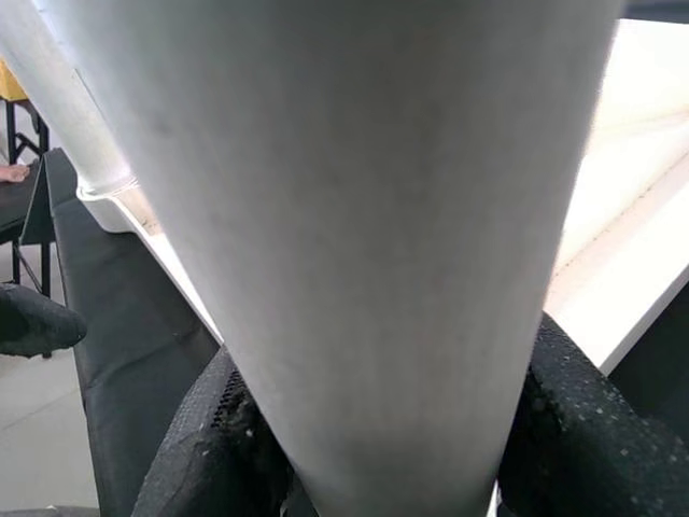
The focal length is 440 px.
Question: Quick check: how far is the point at (686,149) from the point at (59,116)?
A) 92.0 cm
B) 22.4 cm
C) 45.4 cm
Answer: C) 45.4 cm

Question: distance camera the point at (680,400)
A) 19.3 cm
B) 42.2 cm
Answer: A) 19.3 cm

Question: Compared with the point at (687,322), is the point at (111,294) farther from the camera?
A) Yes
B) No
Answer: A) Yes

Question: Compute the depth of the point at (59,116) in camera coordinates.
A) 33.6 cm
B) 138.5 cm
C) 68.2 cm
Answer: A) 33.6 cm

Question: If you measured straight from the point at (619,324) to the point at (687,322) with a ruler, what would you get?
A) 4.4 cm
B) 3.0 cm
Answer: A) 4.4 cm

Question: Who's closer to the camera, the point at (619,324) or the point at (686,149)?
A) the point at (619,324)
B) the point at (686,149)
Answer: A) the point at (619,324)

